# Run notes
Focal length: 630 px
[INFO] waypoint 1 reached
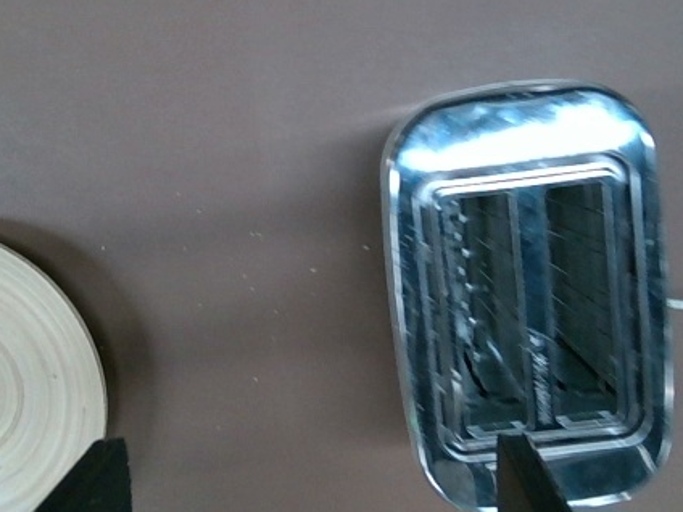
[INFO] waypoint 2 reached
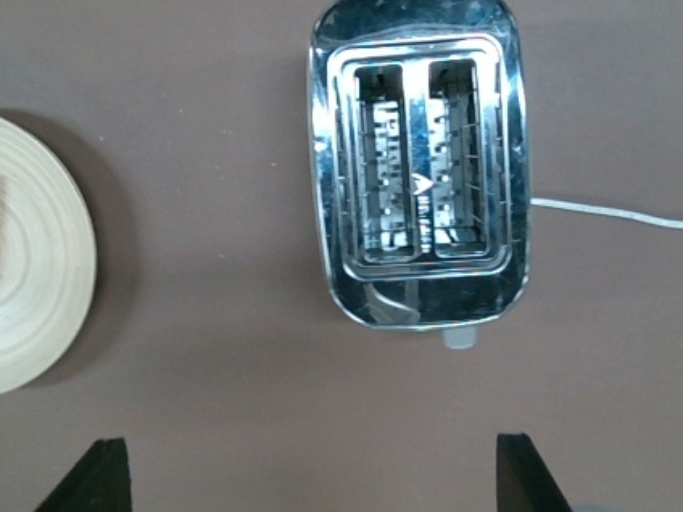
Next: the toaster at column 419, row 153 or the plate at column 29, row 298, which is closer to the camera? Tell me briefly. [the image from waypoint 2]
The toaster is nearer.
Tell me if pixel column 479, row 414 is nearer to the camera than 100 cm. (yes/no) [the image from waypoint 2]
yes
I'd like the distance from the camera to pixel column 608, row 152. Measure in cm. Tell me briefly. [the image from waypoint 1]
I'd say 32.8 cm.
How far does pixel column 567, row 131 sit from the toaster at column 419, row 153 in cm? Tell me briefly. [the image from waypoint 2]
It comes to 23.2 cm.
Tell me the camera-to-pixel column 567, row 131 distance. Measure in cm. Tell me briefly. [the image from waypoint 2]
Estimated at 59.7 cm.
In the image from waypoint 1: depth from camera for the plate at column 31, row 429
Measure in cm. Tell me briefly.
I'd say 55.1 cm.
